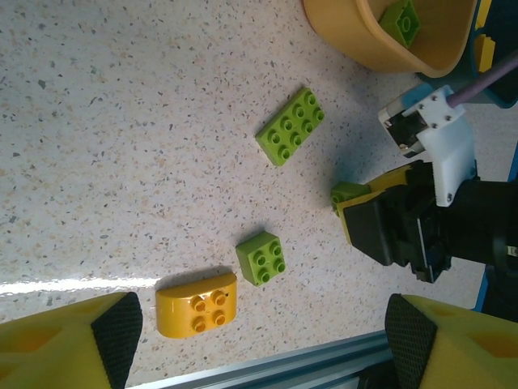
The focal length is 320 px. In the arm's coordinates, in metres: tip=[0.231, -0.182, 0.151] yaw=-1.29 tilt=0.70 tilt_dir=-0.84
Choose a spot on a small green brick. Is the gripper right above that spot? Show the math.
Small green brick: at (286, 131)
Spot straight below the gripper: (132, 213)
Error right in the picture ≈ 0.117 m
Error up in the picture ≈ 0.054 m
Picture right, in the arm's axes = (cos(yaw), sin(yaw)) = (cos(-1.29), sin(-1.29)) = (0.277, -0.961)
Picture up, in the arm's axes = (-sin(yaw), cos(yaw)) = (0.961, 0.277)
Move = error right × picture right + error up × picture up = 0.117 × (0.277, -0.961) + 0.054 × (0.961, 0.277) = (0.084, -0.097) m
New position = tip + move = (0.231, -0.182) + (0.084, -0.097) = (0.315, -0.279) m
Length of the move = √(0.084² + (-0.097)²) = 0.128 m
Lined up (within 0.02 m)? 0.128 ≥ 0.02, so no
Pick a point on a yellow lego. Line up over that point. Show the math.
Yellow lego: at (193, 308)
Spot straight below the gripper: (132, 213)
Error right in the picture ≈ 0.030 m
Error up in the picture ≈ -0.068 m
Picture right, in the arm's axes = (cos(yaw), sin(yaw)) = (cos(-1.29), sin(-1.29)) = (0.277, -0.961)
Picture up, in the arm's axes = (-sin(yaw), cos(yaw)) = (0.961, 0.277)
Move = error right × picture right + error up × picture up = 0.030 × (0.277, -0.961) + (-0.068) × (0.961, 0.277) = (-0.057, -0.048) m
New position = tip + move = (0.231, -0.182) + (-0.057, -0.048) = (0.174, -0.230) m
Length of the move = √((-0.057)² + (-0.048)²) = 0.075 m
Lined up before moving (within 0.02 m)? 0.075 ≥ 0.02, so no
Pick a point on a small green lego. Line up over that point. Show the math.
Small green lego: at (400, 20)
Spot straight below the gripper: (132, 213)
Error right in the picture ≈ 0.245 m
Error up in the picture ≈ 0.157 m
Picture right, in the arm's axes = (cos(yaw), sin(yaw)) = (cos(-1.29), sin(-1.29)) = (0.277, -0.961)
Picture up, in the arm's axes = (-sin(yaw), cos(yaw)) = (0.961, 0.277)
Move = error right × picture right + error up × picture up = 0.245 × (0.277, -0.961) + 0.157 × (0.961, 0.277) = (0.219, -0.192) m
New position = tip + move = (0.231, -0.182) + (0.219, -0.192) = (0.450, -0.374) m
Length of the move = √(0.219² + (-0.192)²) = 0.291 m
Lined up before moving (within 0.02 m)? 0.291 ≥ 0.02, so no
